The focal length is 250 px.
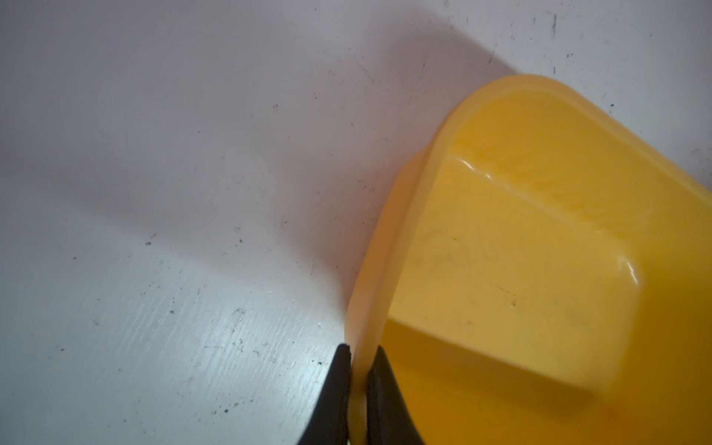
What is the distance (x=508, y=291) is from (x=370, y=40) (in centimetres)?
17.7

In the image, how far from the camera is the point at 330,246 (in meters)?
0.15

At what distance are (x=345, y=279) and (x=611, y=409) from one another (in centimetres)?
22.1

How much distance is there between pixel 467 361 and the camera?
0.16 meters

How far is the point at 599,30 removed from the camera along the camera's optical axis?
187 mm

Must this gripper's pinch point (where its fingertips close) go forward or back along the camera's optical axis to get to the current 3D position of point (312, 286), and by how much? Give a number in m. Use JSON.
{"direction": "forward", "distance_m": 0.056}

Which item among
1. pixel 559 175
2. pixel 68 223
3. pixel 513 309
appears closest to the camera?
pixel 68 223

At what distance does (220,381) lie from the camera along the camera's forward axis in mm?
143

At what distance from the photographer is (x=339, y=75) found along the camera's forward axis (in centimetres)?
15.0

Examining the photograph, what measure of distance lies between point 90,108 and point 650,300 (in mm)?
388

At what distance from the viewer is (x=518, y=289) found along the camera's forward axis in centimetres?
17.1

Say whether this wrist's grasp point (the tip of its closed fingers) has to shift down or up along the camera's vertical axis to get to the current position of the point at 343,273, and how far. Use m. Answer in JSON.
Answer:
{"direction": "up", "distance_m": 0.019}

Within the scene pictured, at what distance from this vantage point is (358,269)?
156 mm

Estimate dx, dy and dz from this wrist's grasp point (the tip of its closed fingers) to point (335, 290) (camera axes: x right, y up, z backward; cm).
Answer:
(-1.3, 0.9, -5.9)

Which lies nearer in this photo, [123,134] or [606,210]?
[123,134]

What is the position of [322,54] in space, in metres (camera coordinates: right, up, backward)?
(-0.020, 0.092, -0.148)

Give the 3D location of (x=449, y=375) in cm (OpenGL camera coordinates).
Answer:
(6.0, -9.4, -16.0)

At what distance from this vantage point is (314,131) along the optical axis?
5.84 inches

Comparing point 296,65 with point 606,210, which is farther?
point 606,210

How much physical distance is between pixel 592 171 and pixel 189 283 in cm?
23.5

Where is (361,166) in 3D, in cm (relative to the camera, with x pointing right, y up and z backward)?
(0.3, 3.0, -15.5)

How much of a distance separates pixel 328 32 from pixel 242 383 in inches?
7.89

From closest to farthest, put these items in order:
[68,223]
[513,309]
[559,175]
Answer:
[68,223] < [559,175] < [513,309]

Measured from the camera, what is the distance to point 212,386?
0.14 meters

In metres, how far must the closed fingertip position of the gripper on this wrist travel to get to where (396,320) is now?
0.06
